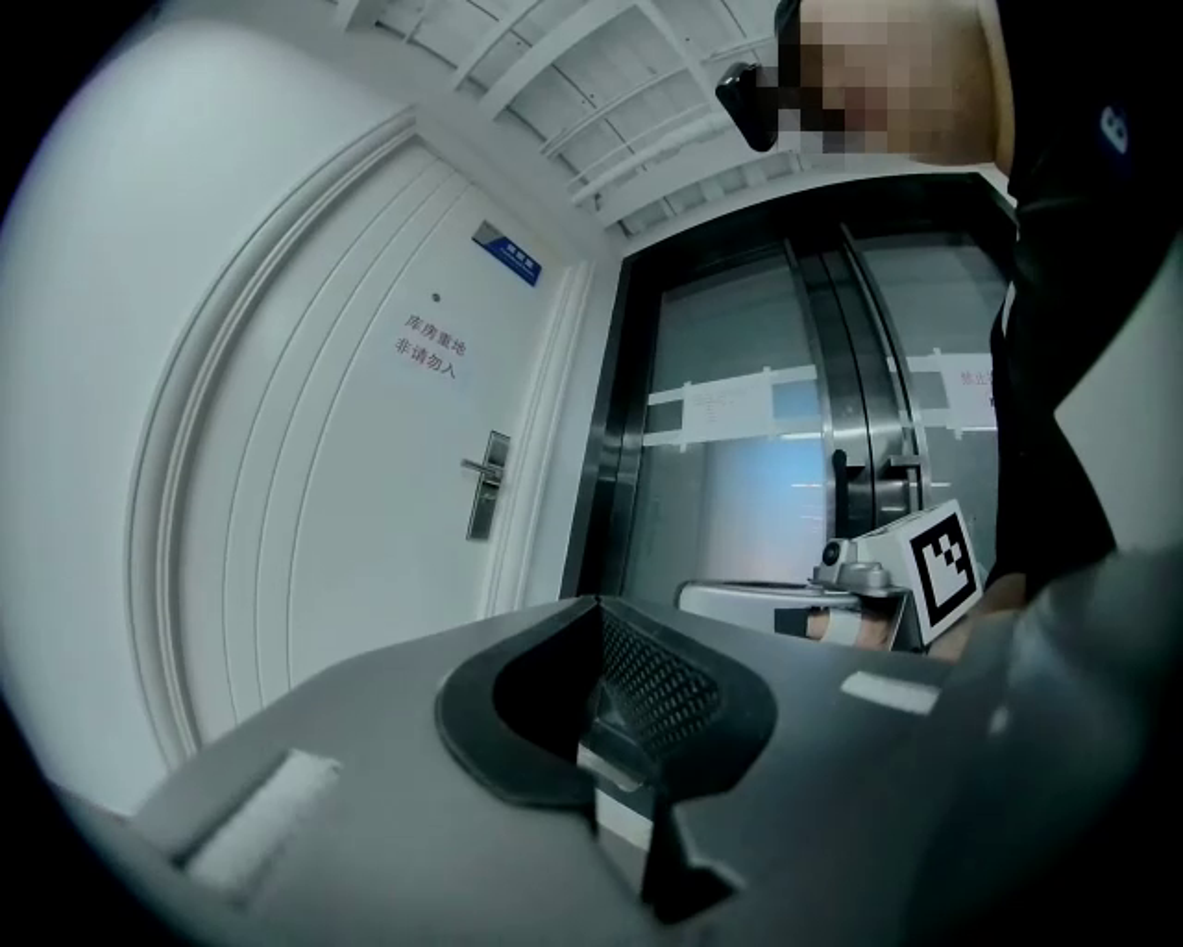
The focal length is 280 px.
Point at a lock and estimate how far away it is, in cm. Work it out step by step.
Position in the image: (487, 485)
Endpoints: (468, 533), (491, 432)
Apparent size = √((491 - 468)² + (533 - 432)²) = 104 px
Actual size ≈ 31.3 cm
Depth = focal length · actual size / apparent size = 280 · 31.3 / 104 = 84.3 cm
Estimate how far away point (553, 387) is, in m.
0.981
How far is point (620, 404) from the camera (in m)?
1.196
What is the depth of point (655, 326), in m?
1.295
